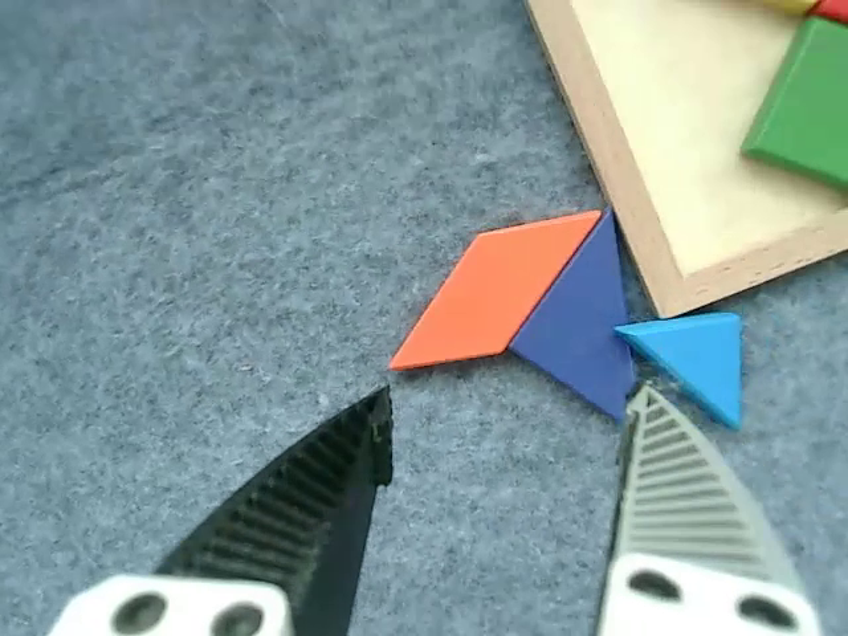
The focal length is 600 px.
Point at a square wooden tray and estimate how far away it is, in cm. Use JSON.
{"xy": [664, 80], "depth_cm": 16.0}
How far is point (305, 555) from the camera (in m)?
0.086
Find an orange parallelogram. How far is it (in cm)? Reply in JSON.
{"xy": [508, 268], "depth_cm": 16.9}
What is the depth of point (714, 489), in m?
0.091
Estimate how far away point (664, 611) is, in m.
0.069
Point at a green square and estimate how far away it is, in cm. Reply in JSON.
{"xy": [799, 131], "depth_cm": 15.1}
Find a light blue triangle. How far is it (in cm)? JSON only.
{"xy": [696, 350], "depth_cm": 16.5}
